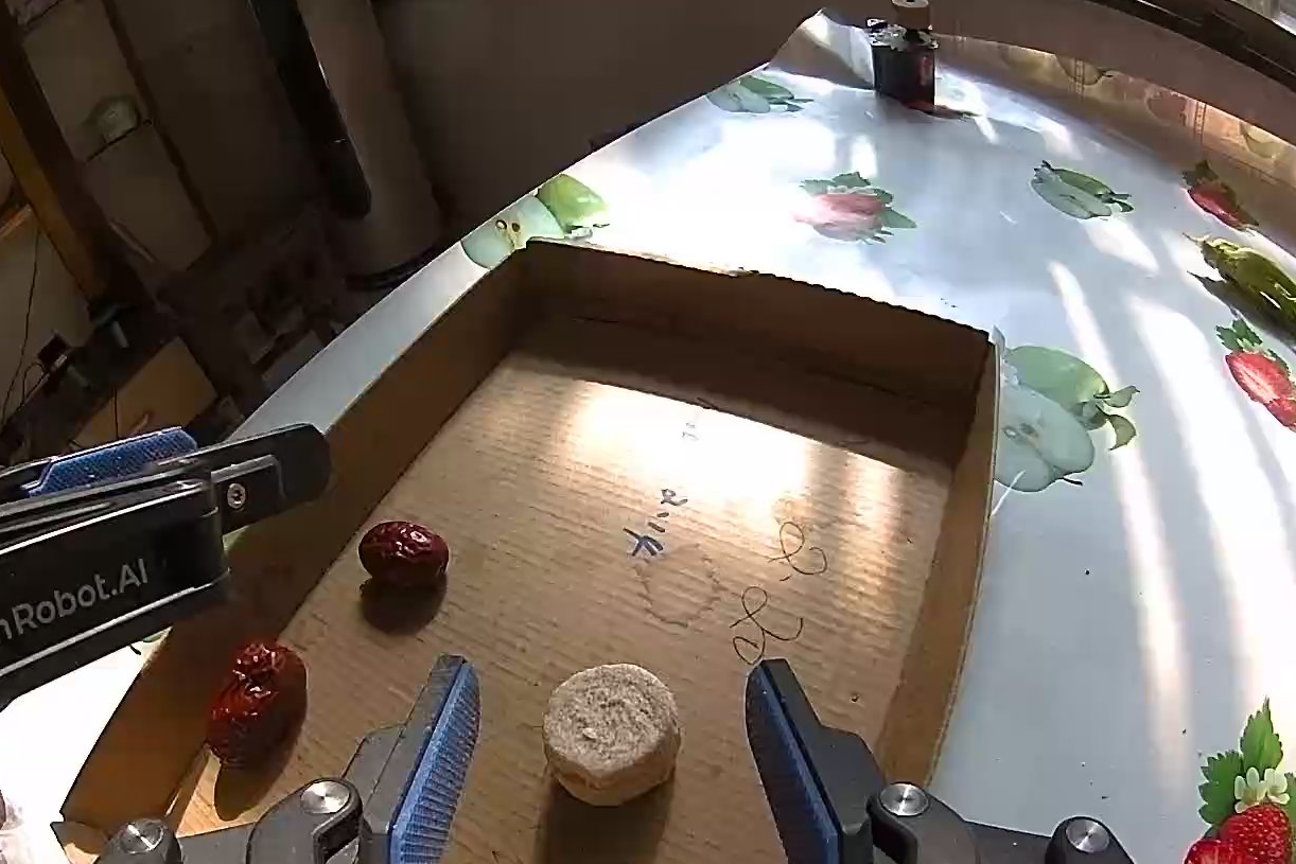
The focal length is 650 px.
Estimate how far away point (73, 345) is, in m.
1.251
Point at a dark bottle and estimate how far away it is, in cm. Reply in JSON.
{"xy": [904, 50], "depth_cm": 39.5}
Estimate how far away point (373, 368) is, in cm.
26.5
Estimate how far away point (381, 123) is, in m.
1.495
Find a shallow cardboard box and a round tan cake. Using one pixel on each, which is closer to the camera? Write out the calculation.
Shallow cardboard box: pixel (692, 475), depth ≈ 21.7 cm
Round tan cake: pixel (609, 729), depth ≈ 13.9 cm
Comparison: 13.9 < 21.7
Answer: round tan cake
